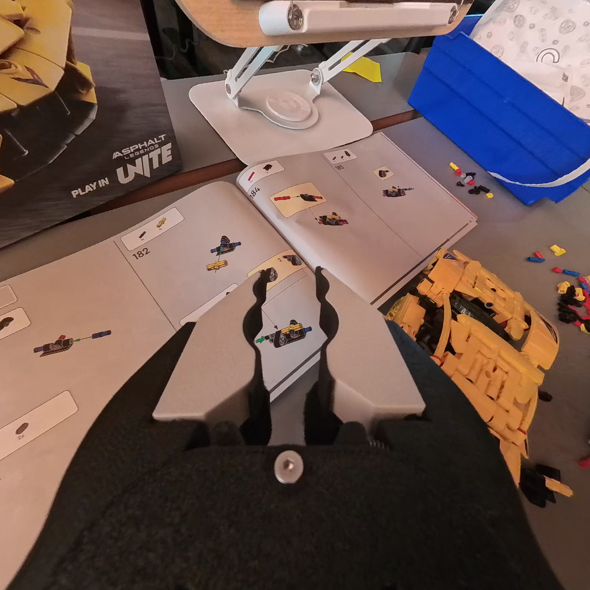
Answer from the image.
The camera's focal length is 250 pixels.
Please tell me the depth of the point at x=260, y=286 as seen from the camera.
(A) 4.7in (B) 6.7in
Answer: (A)
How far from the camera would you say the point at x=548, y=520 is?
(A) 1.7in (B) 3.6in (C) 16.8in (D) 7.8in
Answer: (D)
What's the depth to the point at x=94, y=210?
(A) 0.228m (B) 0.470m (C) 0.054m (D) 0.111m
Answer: (A)
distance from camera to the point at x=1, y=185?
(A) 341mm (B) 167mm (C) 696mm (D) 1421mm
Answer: (B)
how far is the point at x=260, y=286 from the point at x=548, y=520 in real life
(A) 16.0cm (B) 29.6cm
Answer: (B)
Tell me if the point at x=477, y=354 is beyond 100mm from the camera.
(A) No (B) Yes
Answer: (B)
